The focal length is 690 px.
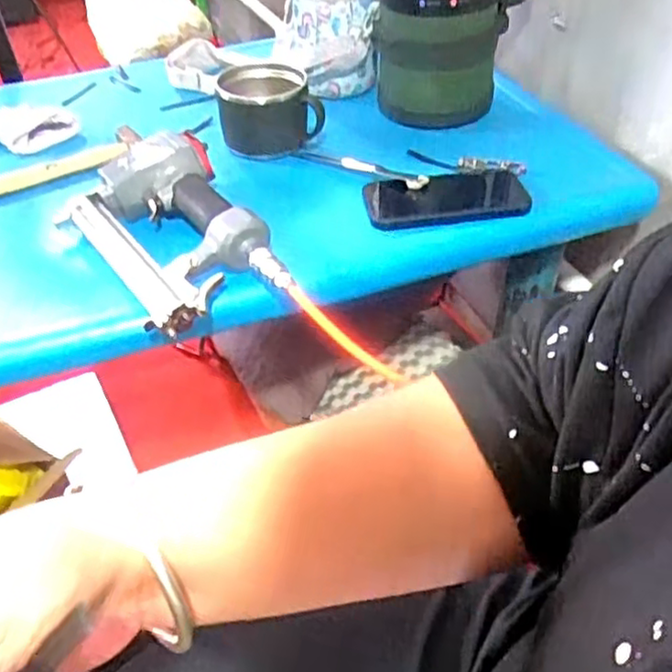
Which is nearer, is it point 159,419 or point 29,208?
point 29,208

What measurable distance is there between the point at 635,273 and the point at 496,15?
0.68 meters

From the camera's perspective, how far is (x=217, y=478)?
25.0cm

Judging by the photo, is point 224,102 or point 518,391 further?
point 224,102

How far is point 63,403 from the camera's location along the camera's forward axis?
3.437 feet

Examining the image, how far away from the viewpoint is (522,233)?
71.2 cm

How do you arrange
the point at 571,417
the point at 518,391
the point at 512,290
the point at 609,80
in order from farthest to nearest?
the point at 609,80 → the point at 512,290 → the point at 518,391 → the point at 571,417

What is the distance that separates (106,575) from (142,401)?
1.06 meters

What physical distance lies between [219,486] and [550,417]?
0.463ft

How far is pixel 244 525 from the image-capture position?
0.24 meters

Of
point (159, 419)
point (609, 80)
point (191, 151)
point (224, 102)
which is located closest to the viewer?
point (191, 151)

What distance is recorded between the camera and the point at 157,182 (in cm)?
71.0

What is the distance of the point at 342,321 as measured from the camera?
1.04 m

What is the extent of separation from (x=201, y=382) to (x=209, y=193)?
634 millimetres

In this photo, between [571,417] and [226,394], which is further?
[226,394]

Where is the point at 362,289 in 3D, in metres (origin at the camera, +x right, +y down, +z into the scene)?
(0.025, -0.045, 0.667)

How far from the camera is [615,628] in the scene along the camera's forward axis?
212 millimetres

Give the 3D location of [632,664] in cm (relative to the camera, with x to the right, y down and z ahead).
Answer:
(8.3, 9.2, 19.9)

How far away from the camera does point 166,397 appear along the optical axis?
1.24 meters

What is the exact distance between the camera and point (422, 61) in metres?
0.82

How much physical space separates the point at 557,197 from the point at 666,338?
538mm

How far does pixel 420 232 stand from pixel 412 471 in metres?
0.46

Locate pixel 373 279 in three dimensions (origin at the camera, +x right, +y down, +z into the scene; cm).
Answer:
(3.7, -5.5, 66.8)
